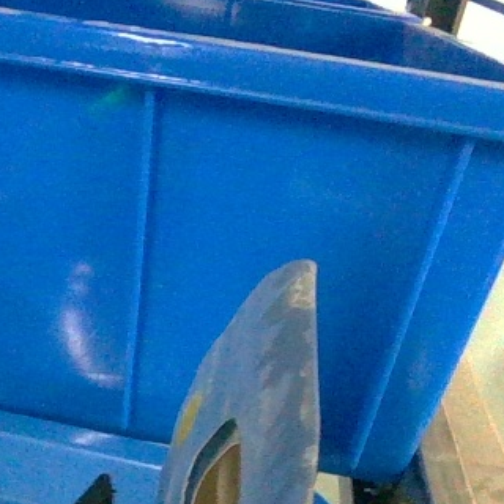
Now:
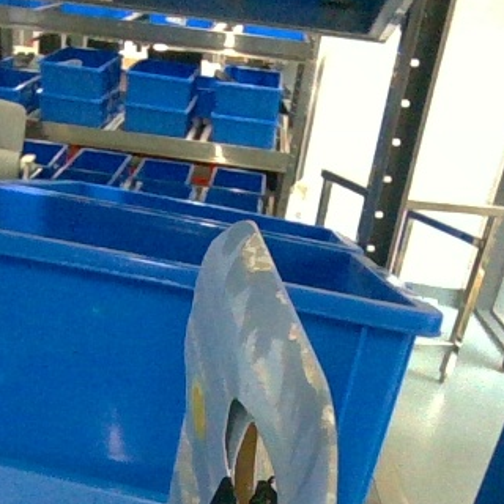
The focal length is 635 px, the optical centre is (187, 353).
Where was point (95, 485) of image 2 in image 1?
[7, 421]
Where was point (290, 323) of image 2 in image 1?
moved
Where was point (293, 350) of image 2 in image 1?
moved
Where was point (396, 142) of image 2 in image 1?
out of view
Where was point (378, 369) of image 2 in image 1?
[485, 217]
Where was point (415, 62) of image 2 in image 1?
out of view
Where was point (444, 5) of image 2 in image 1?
out of view
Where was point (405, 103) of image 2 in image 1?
out of view
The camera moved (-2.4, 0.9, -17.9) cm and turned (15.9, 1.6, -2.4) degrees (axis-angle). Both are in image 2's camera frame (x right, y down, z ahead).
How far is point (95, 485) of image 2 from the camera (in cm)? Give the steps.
Match in image 1: (7, 421)
Lens distortion: small
With the camera's turn undone = (7, 421) rotated by (-15.9, -1.6, 2.4) degrees = (-33, 602)
Parallax in x = -33 - 95 = -128 px
Pixels from centre = -33 - 187 = -220 px
Depth = (focal length · move right - pixels from centre · move ahead) / parallax = (635 · (-2.4) - (-220) · (-17.9)) / (-128) = (-1524 - 3938) / (-128) = -5462 / (-128) = 42.7 cm
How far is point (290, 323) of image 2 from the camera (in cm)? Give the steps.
Match in image 1: it moved, so can't triangulate
Depth ≈ 9.0 cm
